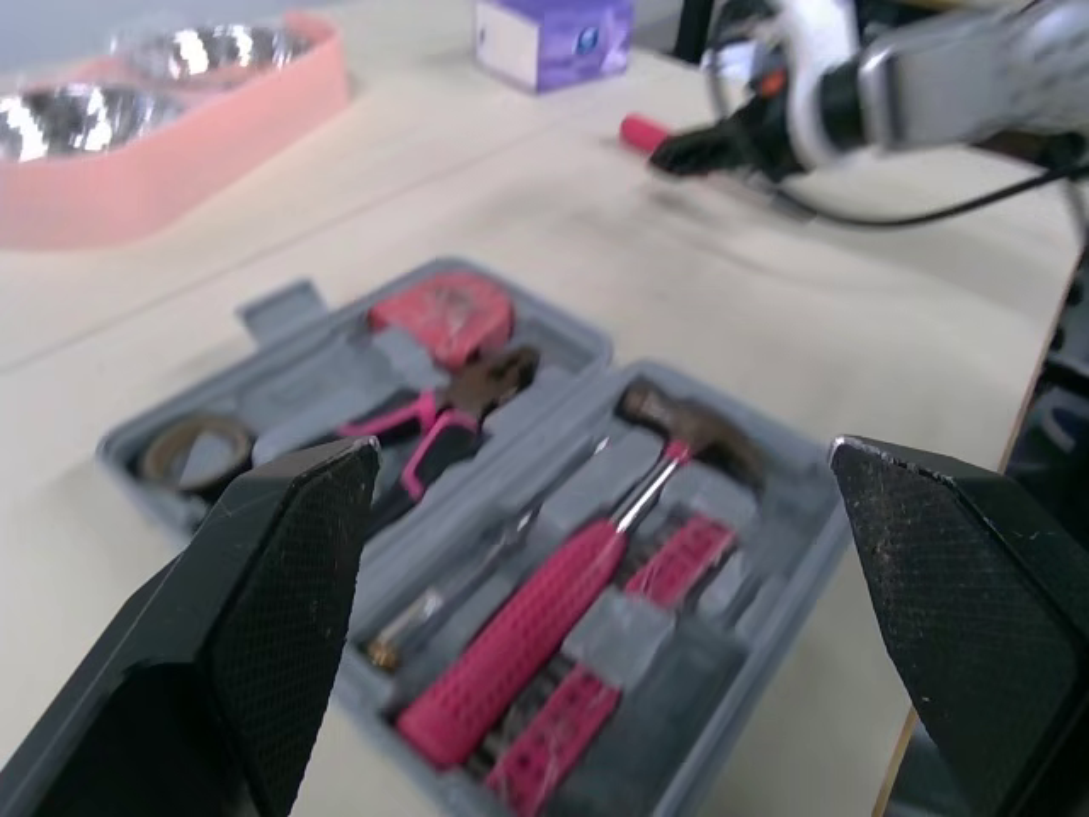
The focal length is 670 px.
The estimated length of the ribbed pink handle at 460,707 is 0.100 m.
